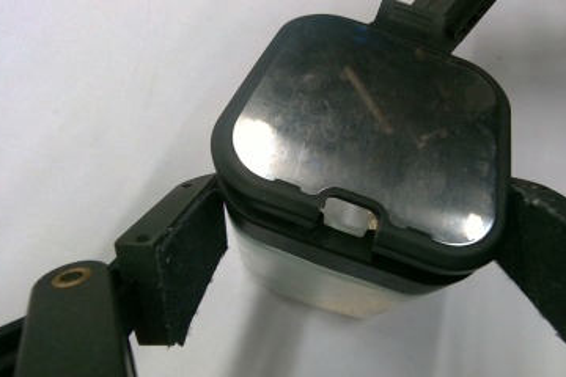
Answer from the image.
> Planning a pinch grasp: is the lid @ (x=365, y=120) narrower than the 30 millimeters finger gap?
no
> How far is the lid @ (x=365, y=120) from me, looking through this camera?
about 83 millimeters
